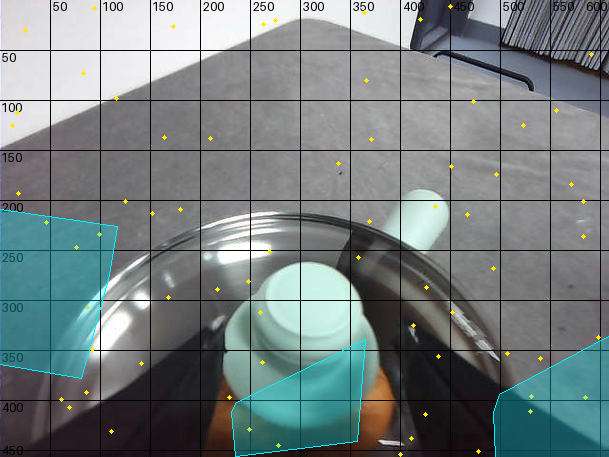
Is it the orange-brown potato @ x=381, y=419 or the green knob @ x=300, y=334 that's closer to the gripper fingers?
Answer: The green knob.
